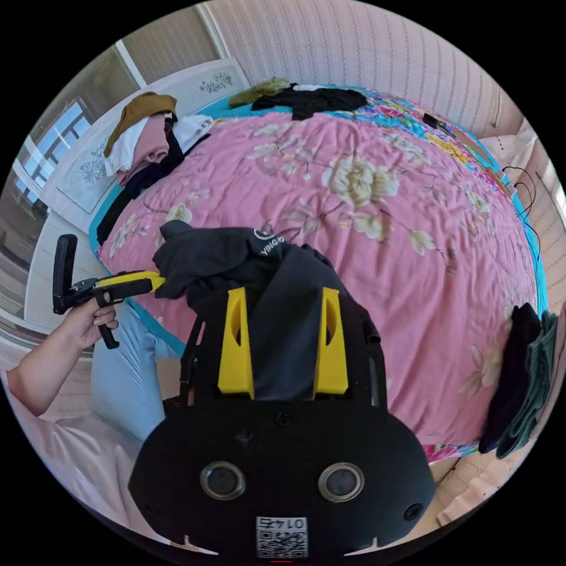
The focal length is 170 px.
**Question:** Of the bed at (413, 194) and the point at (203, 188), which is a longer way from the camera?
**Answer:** the point at (203, 188)

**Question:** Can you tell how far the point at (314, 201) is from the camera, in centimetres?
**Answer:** 25.4 centimetres

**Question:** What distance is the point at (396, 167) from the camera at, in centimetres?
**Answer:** 25.3 centimetres

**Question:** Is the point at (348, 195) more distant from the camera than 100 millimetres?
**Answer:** yes

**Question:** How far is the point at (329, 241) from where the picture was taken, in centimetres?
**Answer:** 22.4 centimetres

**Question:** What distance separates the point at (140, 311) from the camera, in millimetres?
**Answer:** 277 millimetres

